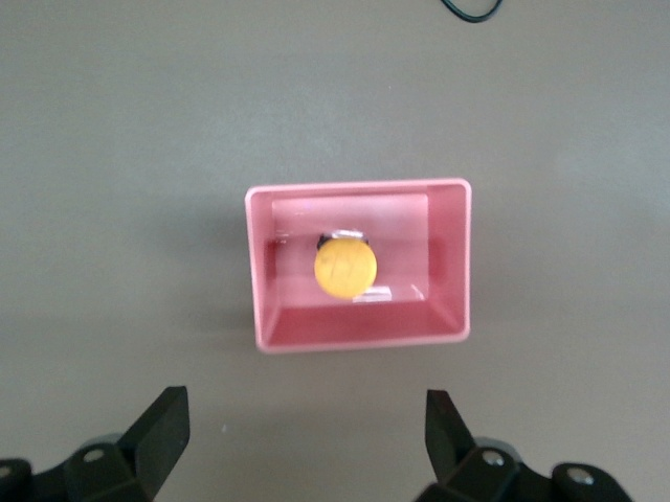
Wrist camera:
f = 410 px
Give me the signed offset of the yellow button from the camera along each of the axes x right, y down, z forward, in cm.
[0.5, 0.7, 24.8]

